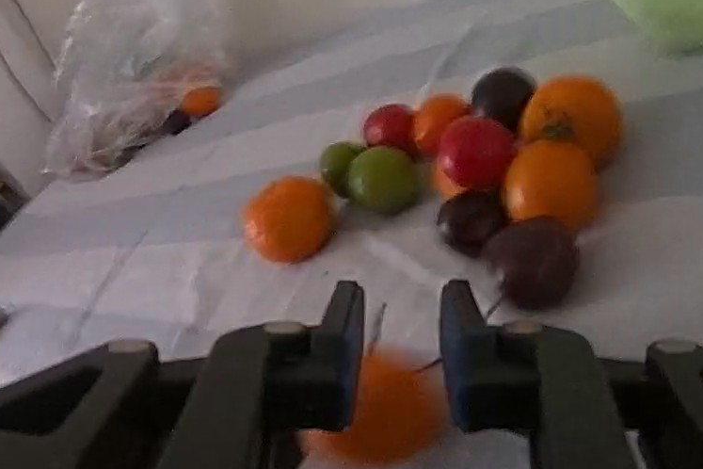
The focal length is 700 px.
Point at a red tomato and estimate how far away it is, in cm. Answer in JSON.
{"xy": [477, 150], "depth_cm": 23.6}
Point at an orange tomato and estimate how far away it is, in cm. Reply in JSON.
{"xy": [551, 179], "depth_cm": 21.8}
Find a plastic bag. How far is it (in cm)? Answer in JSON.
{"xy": [142, 39], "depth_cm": 65.3}
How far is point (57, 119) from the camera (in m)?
0.69
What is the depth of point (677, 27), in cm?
26.6
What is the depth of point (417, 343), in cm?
22.4
